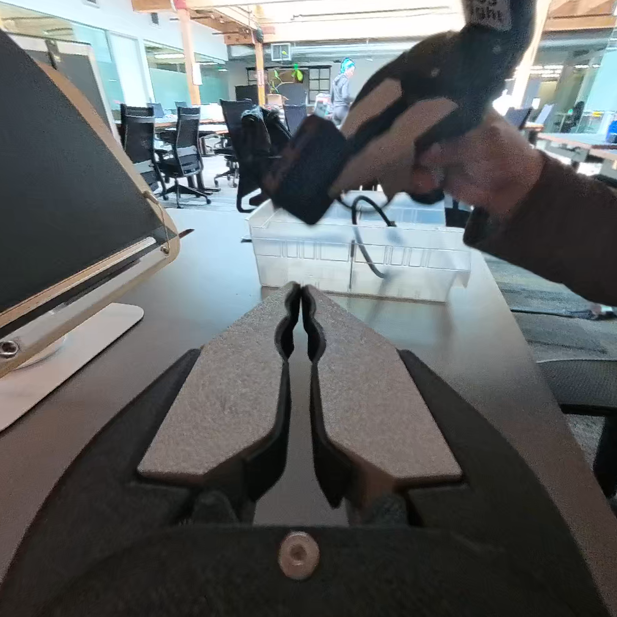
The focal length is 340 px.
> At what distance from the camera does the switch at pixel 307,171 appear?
Roughly 8.7 inches.
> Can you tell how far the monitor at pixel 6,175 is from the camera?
Roughly 10.6 inches.
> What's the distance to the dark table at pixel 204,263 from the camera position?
Roughly 23.1 inches.
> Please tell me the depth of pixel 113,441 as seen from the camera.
Roughly 2.7 inches.
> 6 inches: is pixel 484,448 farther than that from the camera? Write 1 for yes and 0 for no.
0
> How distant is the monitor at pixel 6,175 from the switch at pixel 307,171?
Roughly 9.6 inches.
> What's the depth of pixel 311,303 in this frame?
Roughly 4.7 inches.
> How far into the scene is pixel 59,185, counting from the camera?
Roughly 12.0 inches.
